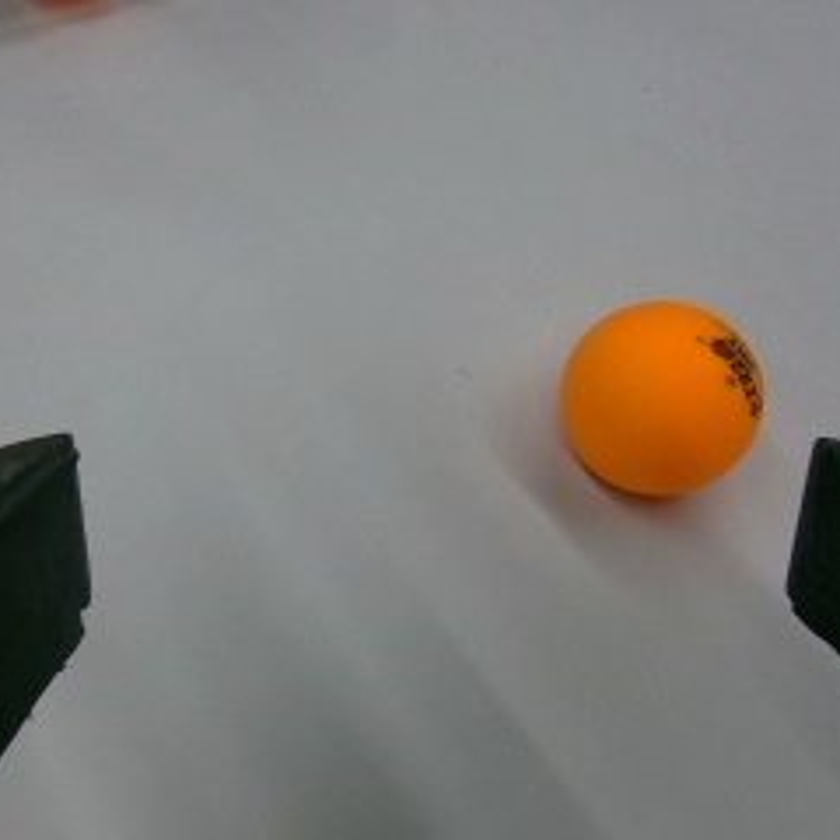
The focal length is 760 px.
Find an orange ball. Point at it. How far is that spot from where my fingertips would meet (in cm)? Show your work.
Where the fingertips would meet: at (432, 477), depth: about 11.2 cm
Orange ball: at (666, 383), depth: about 14.1 cm
Ahead = object depth - fingertip depth = 14.1 - 11.2 = 2.9 cm
Right of the fingertips: about 4.6 cm
Down from the fingertips: about -1.5 cm
Straight-line distance = sqrt(ahead^2 + right^2 + down^2) = sqrt(2.9^2 + 4.6^2 + (-1.5)^2) = 5.6 cm
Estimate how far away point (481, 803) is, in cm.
13.3
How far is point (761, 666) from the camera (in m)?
0.149
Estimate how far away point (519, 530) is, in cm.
16.2
